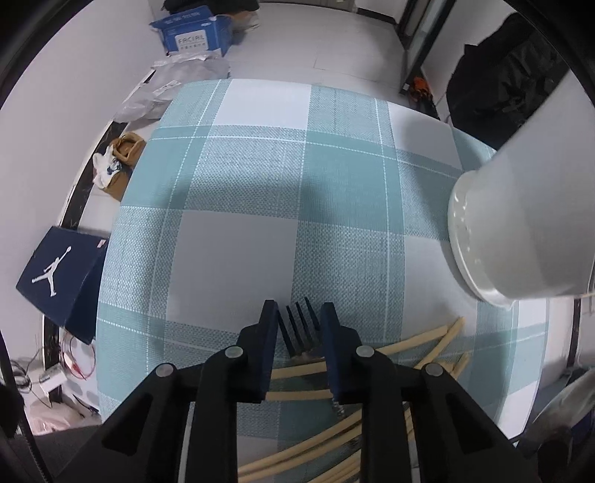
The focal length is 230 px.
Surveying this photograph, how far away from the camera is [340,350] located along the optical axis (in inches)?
3.23

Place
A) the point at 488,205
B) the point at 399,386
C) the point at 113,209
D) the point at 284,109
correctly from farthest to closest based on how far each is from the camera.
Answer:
the point at 113,209 → the point at 284,109 → the point at 488,205 → the point at 399,386

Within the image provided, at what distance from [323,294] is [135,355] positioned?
0.421 feet

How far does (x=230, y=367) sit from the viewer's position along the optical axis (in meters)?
0.069

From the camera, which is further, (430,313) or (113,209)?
(113,209)

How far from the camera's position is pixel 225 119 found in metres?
0.152

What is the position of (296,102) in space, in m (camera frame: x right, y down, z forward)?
(-0.001, -0.125, 0.160)

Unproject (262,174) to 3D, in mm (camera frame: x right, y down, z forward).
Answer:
(-23, -52, 143)

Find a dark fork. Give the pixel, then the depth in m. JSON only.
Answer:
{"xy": [300, 327], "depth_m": 0.124}

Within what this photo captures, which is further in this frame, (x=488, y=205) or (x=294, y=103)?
(x=294, y=103)

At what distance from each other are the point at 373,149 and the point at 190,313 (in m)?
0.169

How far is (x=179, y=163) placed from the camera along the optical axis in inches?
5.56

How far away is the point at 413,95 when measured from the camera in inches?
28.10

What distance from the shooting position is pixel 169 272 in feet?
0.410

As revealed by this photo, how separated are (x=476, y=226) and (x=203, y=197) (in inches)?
6.94

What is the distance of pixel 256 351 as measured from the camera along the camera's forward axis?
0.080 meters

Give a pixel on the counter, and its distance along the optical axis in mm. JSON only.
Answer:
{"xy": [260, 178], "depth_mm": 143}

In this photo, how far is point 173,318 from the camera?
11.9 cm

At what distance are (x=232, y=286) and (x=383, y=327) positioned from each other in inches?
3.67
